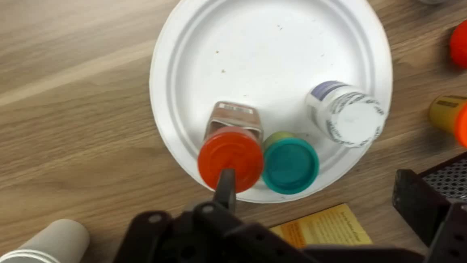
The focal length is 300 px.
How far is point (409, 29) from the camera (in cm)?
28.0
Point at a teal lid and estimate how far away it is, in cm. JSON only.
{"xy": [292, 163], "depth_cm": 25.6}
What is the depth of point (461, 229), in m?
0.095
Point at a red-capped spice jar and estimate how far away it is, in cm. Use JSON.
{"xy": [231, 150], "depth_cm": 19.0}
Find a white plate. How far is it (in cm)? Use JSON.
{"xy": [254, 44], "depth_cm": 27.3}
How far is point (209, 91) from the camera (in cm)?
28.3
